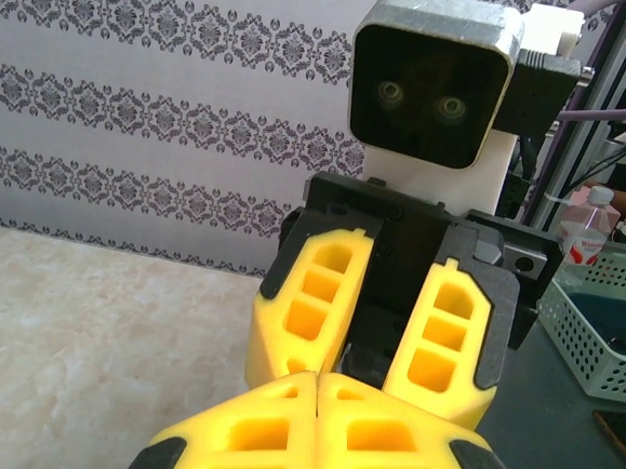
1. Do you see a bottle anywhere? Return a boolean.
True
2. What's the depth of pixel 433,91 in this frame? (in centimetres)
11.9 centimeters
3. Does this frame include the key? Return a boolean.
False
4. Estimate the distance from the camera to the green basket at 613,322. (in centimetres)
68.3 centimeters
